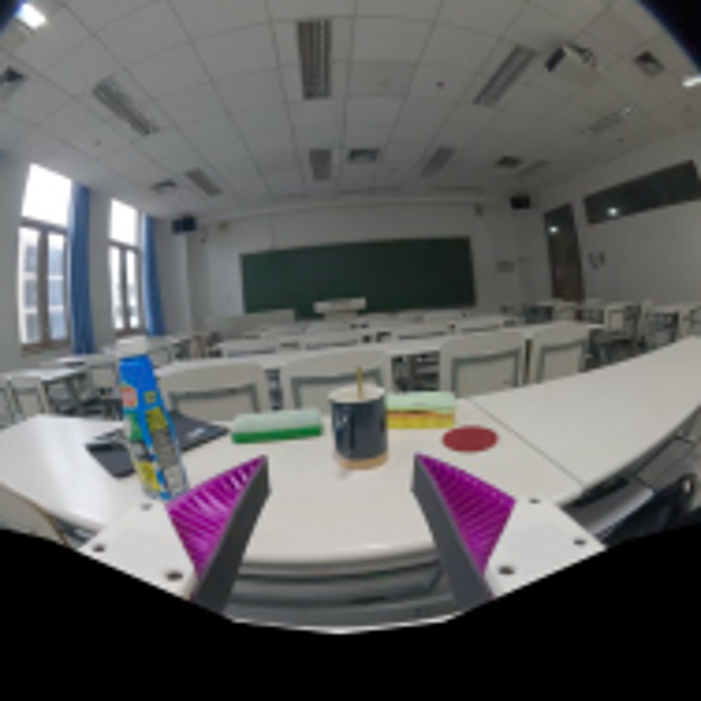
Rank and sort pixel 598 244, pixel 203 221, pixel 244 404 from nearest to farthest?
pixel 244 404
pixel 598 244
pixel 203 221

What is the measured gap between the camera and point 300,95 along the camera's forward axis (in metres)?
2.427

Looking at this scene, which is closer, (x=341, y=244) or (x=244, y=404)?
(x=244, y=404)

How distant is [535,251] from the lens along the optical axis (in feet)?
21.463

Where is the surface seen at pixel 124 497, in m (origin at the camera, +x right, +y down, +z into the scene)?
(-0.308, 0.208, 0.333)

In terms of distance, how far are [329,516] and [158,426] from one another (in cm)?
22.6

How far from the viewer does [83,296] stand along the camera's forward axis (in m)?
2.980

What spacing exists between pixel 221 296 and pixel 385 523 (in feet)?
20.984

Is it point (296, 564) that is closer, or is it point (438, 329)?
point (296, 564)

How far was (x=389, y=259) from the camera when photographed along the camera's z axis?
612.8 centimetres

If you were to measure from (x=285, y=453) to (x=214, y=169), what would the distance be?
4492mm

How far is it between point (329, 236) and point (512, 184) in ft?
12.846

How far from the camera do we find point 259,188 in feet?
15.536

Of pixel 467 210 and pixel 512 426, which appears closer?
pixel 512 426

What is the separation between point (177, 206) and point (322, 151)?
277.9cm

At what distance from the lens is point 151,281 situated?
485.4 centimetres

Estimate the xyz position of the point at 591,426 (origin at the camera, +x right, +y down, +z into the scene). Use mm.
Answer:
(400, 131, 419)

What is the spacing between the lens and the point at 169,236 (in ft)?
17.406

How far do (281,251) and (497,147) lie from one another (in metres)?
4.262

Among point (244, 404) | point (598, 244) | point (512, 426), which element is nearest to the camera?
point (512, 426)

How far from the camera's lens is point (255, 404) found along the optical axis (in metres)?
1.123

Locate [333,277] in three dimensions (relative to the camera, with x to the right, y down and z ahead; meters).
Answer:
(-0.310, -1.362, 6.024)

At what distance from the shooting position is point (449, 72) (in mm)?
2107
